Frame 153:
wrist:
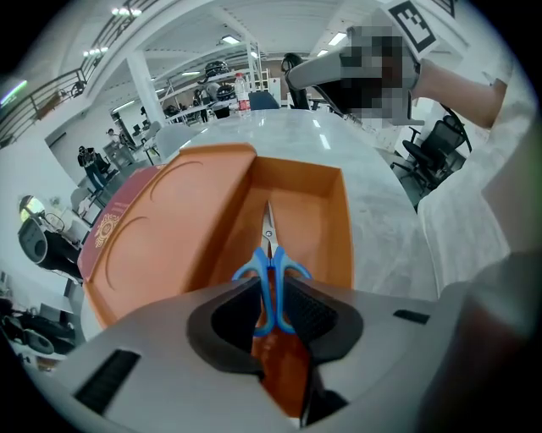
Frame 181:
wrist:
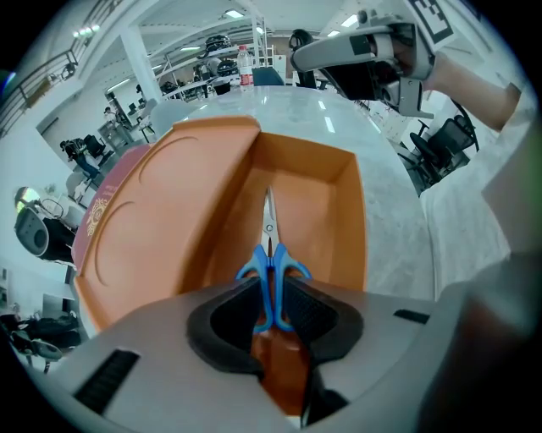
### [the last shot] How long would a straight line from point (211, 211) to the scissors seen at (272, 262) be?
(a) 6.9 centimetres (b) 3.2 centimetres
(a)

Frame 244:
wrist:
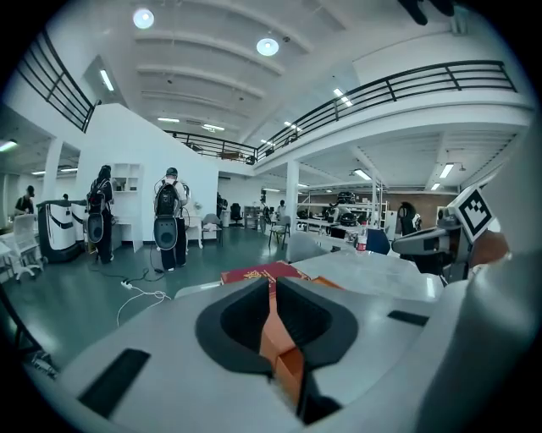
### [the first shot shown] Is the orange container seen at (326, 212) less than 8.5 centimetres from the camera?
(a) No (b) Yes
(a)

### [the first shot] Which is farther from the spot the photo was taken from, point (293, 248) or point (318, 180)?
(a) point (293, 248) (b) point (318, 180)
(b)

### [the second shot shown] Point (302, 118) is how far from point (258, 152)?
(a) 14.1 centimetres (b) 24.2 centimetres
(b)

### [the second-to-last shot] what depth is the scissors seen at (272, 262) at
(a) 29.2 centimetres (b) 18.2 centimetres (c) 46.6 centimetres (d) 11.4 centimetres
(d)

